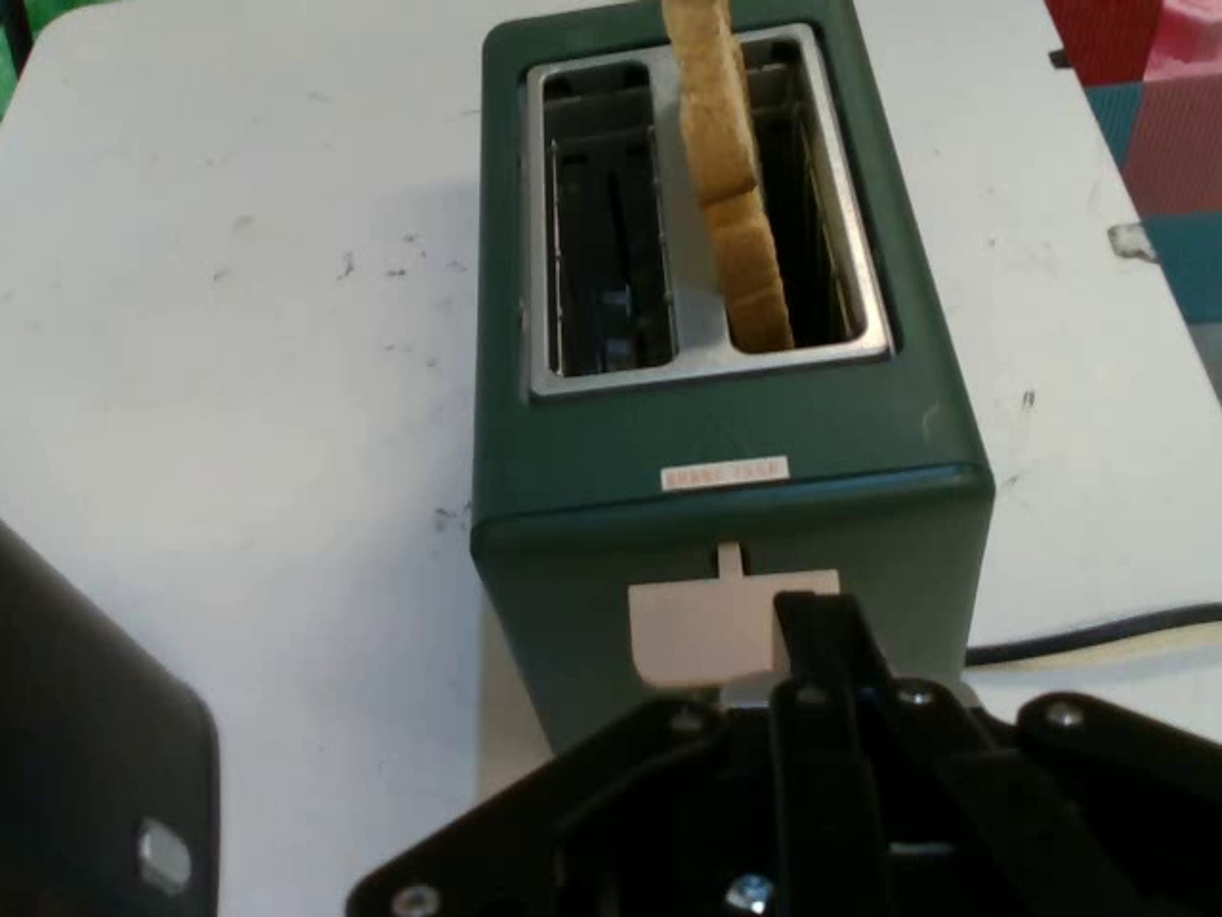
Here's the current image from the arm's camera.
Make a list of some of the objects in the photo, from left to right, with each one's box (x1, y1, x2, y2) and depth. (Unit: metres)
1. green toaster: [472, 0, 993, 749]; 0.293 m
2. bread slice: [663, 0, 794, 353]; 0.290 m

